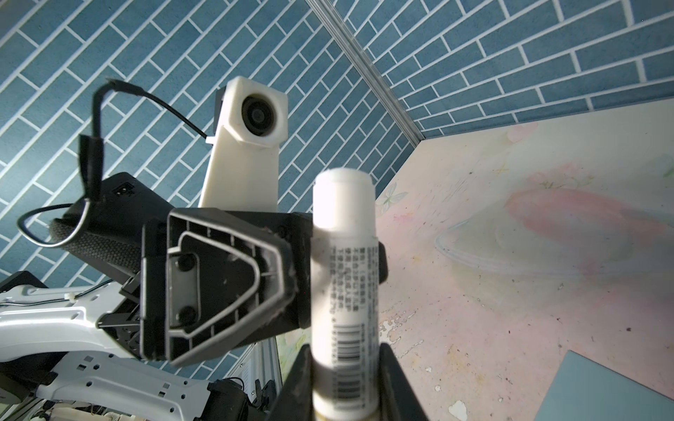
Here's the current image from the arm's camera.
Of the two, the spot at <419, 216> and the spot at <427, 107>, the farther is the spot at <427, 107>.
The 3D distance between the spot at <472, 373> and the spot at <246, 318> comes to 30 centimetres.
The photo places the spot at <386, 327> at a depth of 41 centimetres.
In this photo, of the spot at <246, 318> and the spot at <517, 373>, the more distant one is the spot at <517, 373>.
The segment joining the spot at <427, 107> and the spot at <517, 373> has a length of 62 centimetres.
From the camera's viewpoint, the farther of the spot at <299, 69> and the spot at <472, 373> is the spot at <299, 69>.
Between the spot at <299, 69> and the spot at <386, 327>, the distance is 64 centimetres.
